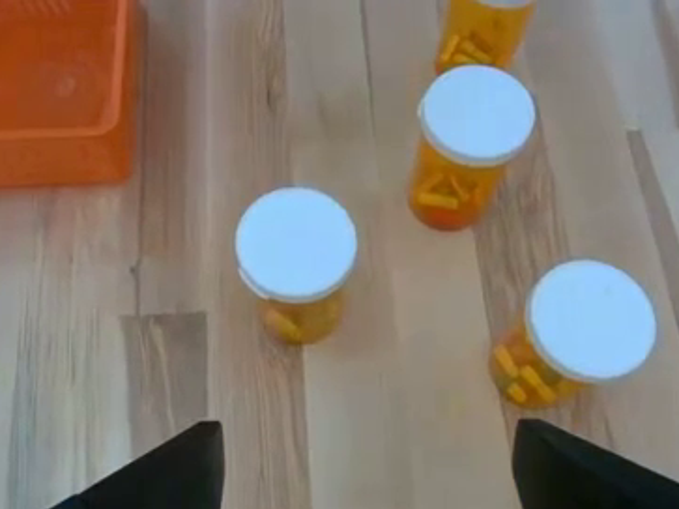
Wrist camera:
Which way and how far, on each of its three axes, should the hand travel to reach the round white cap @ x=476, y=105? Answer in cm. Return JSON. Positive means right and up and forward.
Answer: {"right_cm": 5.2, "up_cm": 6.2, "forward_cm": 16.4}
